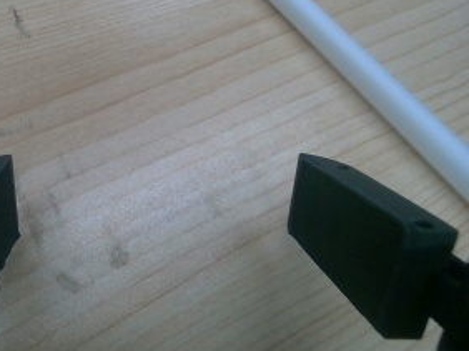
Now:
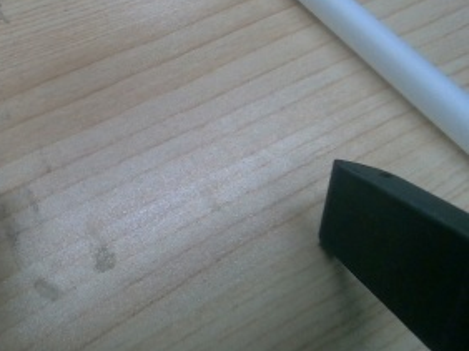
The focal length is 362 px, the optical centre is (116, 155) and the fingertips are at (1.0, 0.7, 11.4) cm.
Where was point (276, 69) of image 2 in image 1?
[273, 89]
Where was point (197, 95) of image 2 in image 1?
[201, 111]
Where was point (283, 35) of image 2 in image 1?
[280, 59]
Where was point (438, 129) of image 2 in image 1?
[412, 147]
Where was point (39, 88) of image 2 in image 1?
[58, 100]
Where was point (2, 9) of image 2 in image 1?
[23, 24]
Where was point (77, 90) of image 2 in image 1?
[93, 103]
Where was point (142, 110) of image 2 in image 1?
[152, 124]
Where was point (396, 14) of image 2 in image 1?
[379, 43]
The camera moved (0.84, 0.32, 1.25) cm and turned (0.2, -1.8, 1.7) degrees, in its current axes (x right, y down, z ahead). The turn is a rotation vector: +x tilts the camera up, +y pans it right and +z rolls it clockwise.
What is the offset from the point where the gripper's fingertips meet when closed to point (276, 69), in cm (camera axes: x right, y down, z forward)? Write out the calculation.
Same point in image 1: (273, 89)
Lens distortion: small
With the camera's turn undone = (273, 89) rotated by (-0.2, 1.8, -1.7) degrees = (285, 85)
Parallax in y = 85 - 69 = 16 px
Pixels from centre = 85 - 155 = -70 px
Depth = (focal length × move down - pixels from centre × move ahead) / parallax = (362 × 0.32 - (-70) × 1.25) / 16 = (115.84 - (-87.5)) / 16 = 203.34 / 16 = 12.7 cm
Right of the camera = (x - centre x) × depth / focal length = (276 - 116) × 12.7 / 362 = 5.6 cm
Down from the camera = (y - centre y) × depth / focal length = (69 - 155) × 12.7 / 362 = -3.0 cm
Offset = (right, down, depth) - fingertips = (5.6, -3.0, 12.7) - (1.0, 0.7, 11.4) = (4.6, -3.7, 1.3) cm
Is that point where the fingertips would close? no
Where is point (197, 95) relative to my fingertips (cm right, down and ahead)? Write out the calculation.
Same point in image 1: (201, 111)
Lens distortion: small
With the camera's turn undone = (201, 111) rotated by (-0.2, 1.8, -1.7) degrees = (212, 109)
Parallax in x = 212 - 197 = 15 px
Pixels from centre = 212 - 116 = 96 px
Depth = (focal length × move right - pixels from centre × move ahead) / parallax = (362 × 0.84 - 96 × 1.25) / 15 = (304.08 - 120) / 15 = 184.08 / 15 = 12.3 cm
Right of the camera = (x - centre x) × depth / focal length = (197 - 116) × 12.3 / 362 = 2.8 cm
Down from the camera = (y - centre y) × depth / focal length = (95 - 155) × 12.3 / 362 = -2.0 cm
Offset = (right, down, depth) - fingertips = (2.8, -2.0, 12.3) - (1.0, 0.7, 11.4) = (1.8, -2.7, 0.9) cm
Is that point where the fingertips would close? no
